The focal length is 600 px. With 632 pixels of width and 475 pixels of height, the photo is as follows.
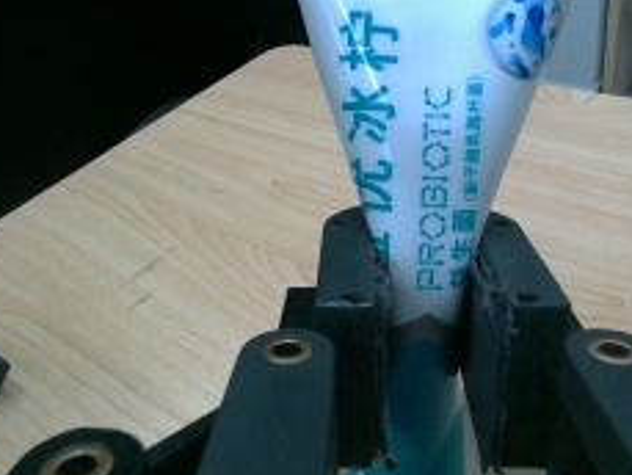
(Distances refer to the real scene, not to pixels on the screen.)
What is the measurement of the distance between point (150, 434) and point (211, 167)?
0.687 ft

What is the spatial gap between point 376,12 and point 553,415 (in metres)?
0.056

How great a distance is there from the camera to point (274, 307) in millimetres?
313

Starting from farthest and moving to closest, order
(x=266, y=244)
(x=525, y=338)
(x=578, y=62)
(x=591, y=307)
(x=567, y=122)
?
(x=578, y=62), (x=567, y=122), (x=266, y=244), (x=591, y=307), (x=525, y=338)

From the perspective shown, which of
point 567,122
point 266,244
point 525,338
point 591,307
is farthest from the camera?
point 567,122

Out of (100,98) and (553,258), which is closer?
(553,258)

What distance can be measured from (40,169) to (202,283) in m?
1.123

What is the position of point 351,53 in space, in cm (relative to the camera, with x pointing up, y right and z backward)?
(2.3, 0.5, -7.6)

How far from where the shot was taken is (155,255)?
0.368 m

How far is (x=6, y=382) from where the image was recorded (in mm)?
316

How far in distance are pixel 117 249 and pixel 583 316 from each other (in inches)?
10.67

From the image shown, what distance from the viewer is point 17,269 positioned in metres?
0.388

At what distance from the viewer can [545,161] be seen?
1.171ft

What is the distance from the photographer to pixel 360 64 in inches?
3.00

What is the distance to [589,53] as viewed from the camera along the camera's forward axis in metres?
1.290

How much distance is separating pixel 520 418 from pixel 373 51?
51 millimetres

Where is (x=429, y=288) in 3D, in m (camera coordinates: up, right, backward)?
(-0.008, 0.017, -0.088)

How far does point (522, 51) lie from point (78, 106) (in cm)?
139.2

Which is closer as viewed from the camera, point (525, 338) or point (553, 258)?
point (525, 338)

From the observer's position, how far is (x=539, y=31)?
0.072 metres

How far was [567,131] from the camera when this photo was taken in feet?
1.237

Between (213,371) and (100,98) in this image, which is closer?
(213,371)

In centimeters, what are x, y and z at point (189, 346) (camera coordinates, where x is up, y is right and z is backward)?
(-5.4, -6.2, -30.7)
